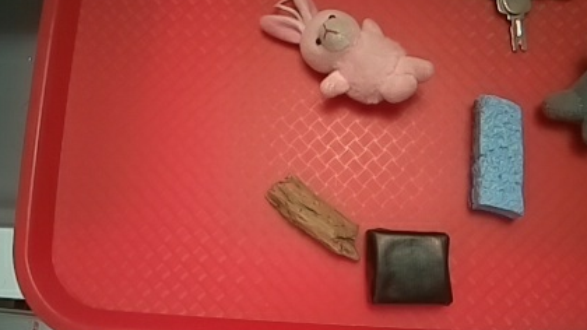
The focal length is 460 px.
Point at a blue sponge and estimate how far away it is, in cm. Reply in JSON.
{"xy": [498, 165], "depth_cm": 26.5}
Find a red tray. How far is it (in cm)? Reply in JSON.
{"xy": [171, 112], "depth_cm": 29.8}
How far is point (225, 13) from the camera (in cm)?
30.3
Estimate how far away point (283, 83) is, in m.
0.297
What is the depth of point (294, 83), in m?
0.296
